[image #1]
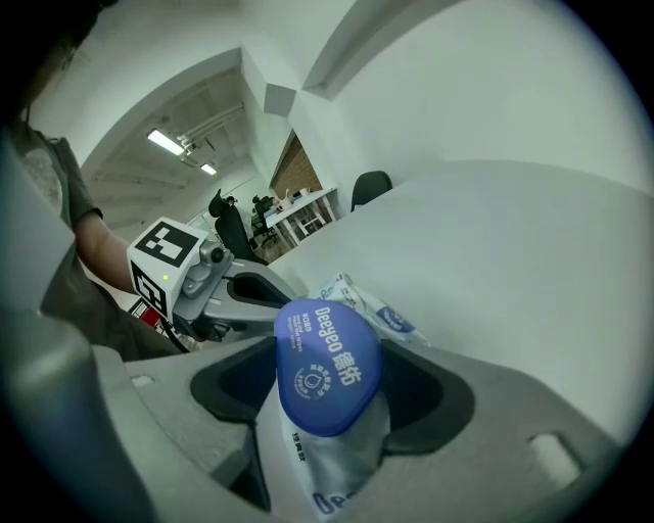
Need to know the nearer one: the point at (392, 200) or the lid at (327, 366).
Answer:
the lid at (327, 366)
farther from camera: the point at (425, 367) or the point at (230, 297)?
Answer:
the point at (230, 297)
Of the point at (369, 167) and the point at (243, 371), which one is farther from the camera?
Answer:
the point at (369, 167)
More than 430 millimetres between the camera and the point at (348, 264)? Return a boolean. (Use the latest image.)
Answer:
false
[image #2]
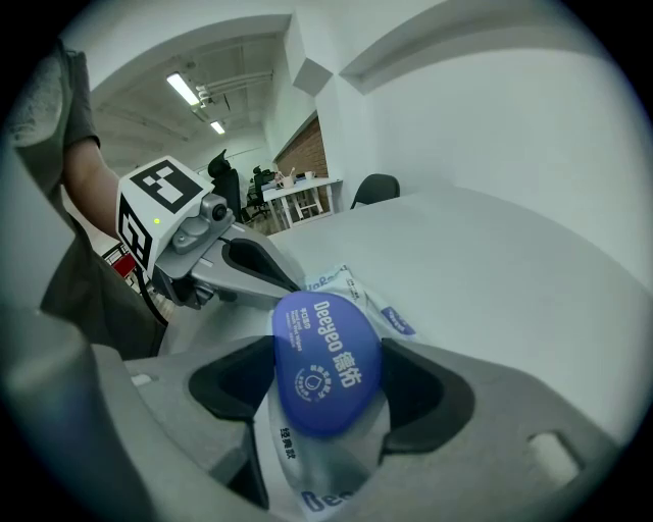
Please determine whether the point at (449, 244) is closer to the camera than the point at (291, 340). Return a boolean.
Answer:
false
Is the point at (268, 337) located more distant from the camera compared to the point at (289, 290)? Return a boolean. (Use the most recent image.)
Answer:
false
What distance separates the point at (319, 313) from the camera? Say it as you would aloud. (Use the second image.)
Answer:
one hundred six millimetres
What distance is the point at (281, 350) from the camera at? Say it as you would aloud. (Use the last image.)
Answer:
ninety-one millimetres
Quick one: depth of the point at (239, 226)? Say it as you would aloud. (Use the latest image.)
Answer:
one hundred sixty-eight millimetres
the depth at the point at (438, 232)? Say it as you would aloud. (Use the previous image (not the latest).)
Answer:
two hundred three millimetres
